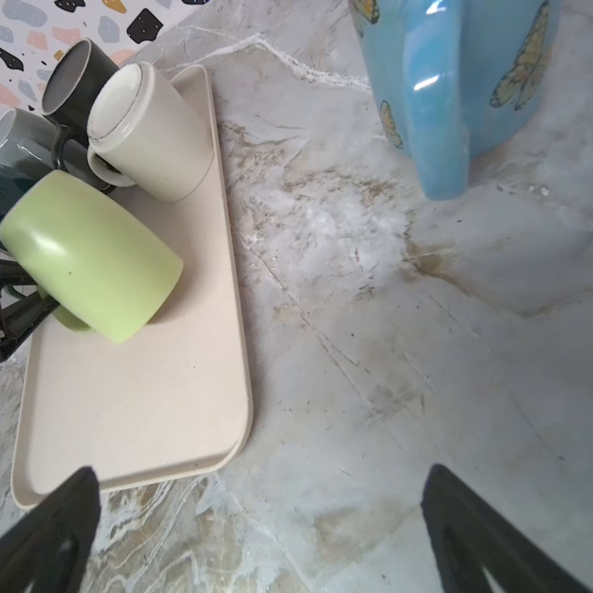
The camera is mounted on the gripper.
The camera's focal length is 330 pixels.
If a right-to-left scan line sweeps across the photo, does it pass the gripper before or after the black mug at 72,77? Answer: before
Where, left or right, would the green mug at 92,258 be in a top-bottom flipped copy of the picture? Answer: left
Which side of the green mug at 92,258 is its far side from the gripper, left or right, as the camera sees it? Answer: left
If the image is split into two equal columns numbered 0 and 1 from the left, which holds the tray at 144,411, column 1 or column 0? Answer: column 0
